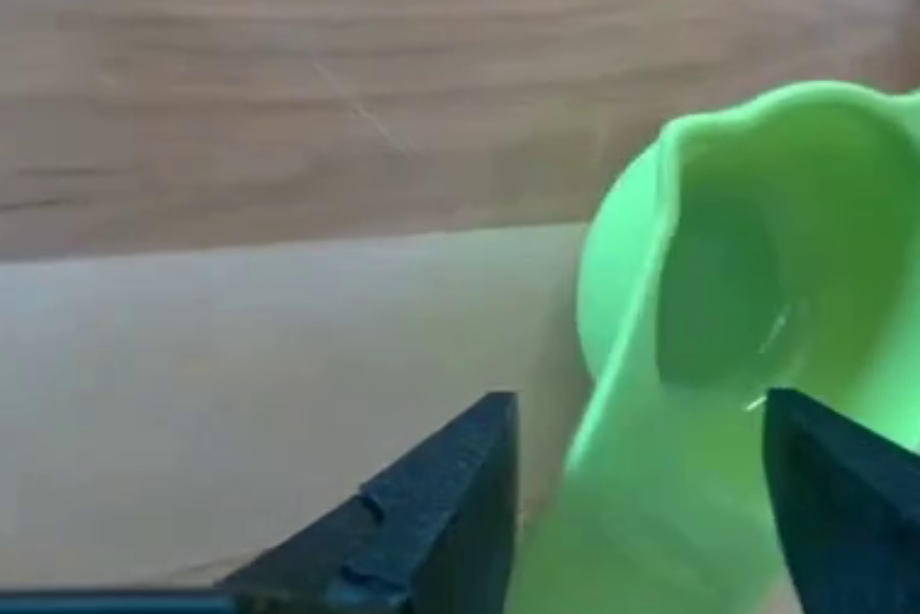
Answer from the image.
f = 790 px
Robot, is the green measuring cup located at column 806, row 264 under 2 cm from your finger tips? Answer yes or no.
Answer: No.
